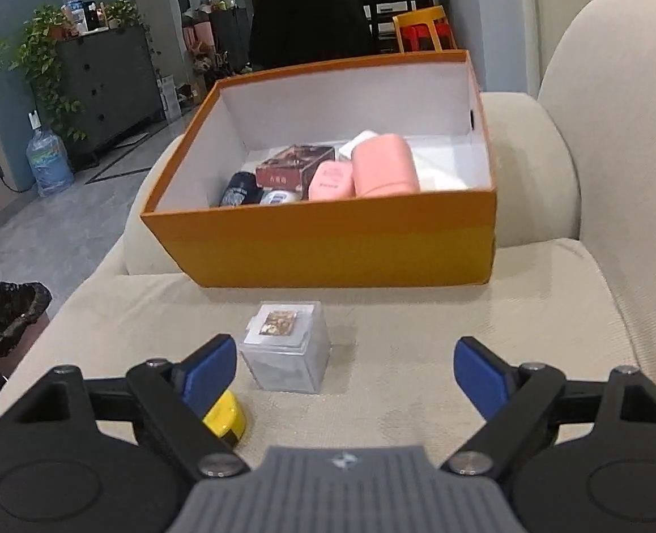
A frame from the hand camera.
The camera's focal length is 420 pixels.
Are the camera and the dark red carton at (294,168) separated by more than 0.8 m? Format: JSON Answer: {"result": false}
